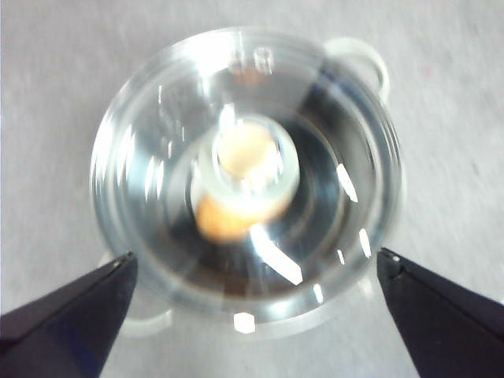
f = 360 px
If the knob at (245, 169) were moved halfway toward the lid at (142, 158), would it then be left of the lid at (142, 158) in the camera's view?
no
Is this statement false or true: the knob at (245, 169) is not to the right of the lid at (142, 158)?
false
